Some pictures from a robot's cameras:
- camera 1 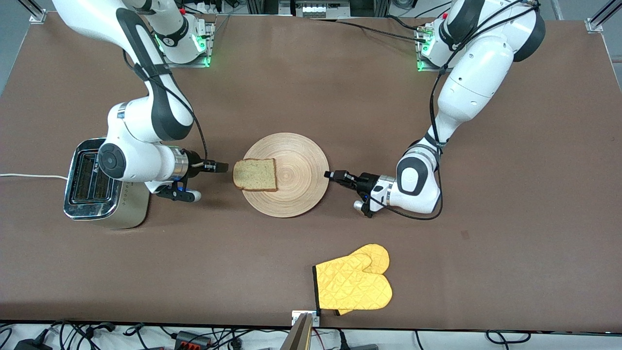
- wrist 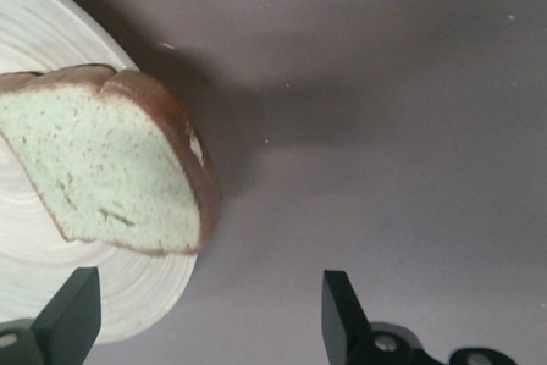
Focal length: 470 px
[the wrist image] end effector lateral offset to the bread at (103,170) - 63 millimeters to the left.
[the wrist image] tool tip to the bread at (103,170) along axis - 88 millimeters.
